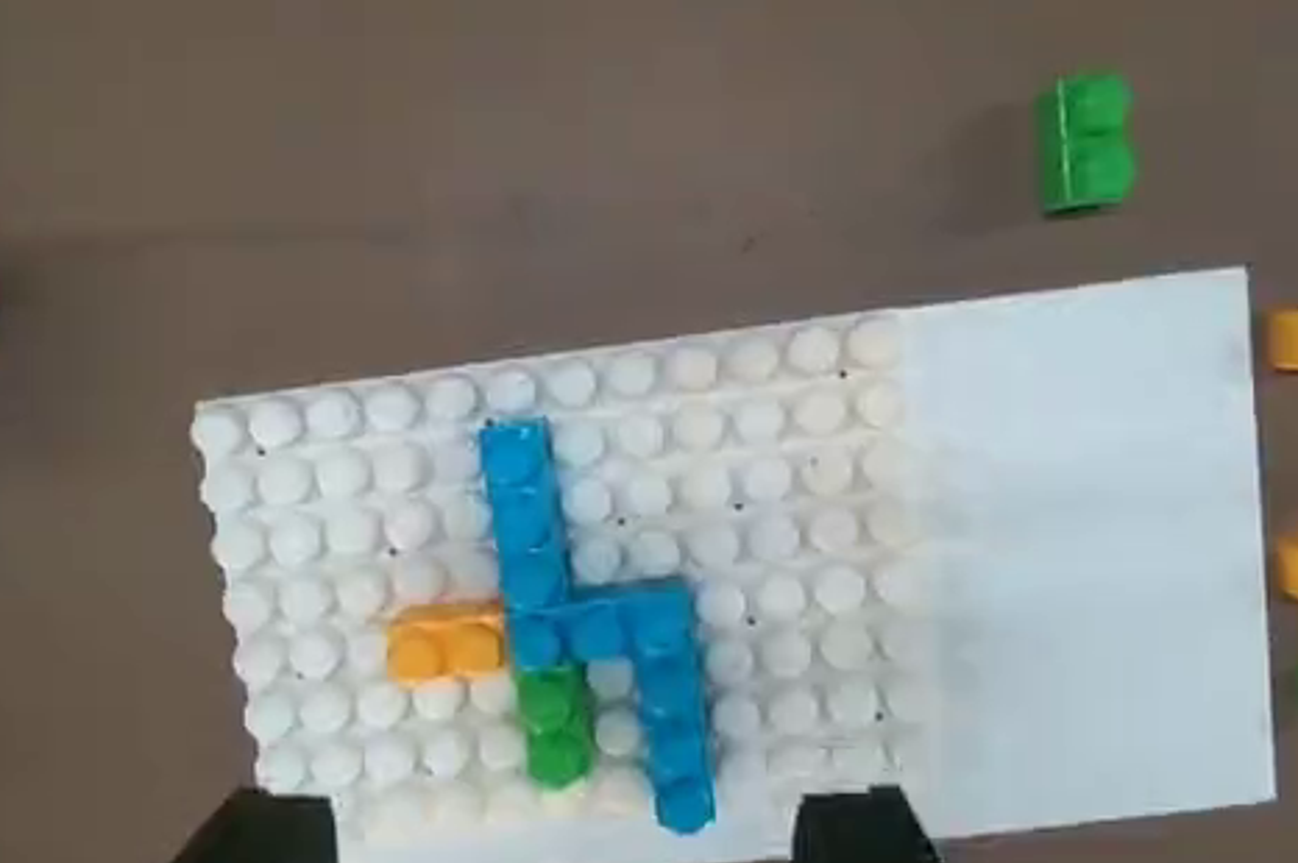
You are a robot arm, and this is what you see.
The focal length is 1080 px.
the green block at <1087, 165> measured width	45 mm.
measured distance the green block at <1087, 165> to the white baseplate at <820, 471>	199 mm.
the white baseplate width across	292 mm.
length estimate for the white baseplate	559 mm.
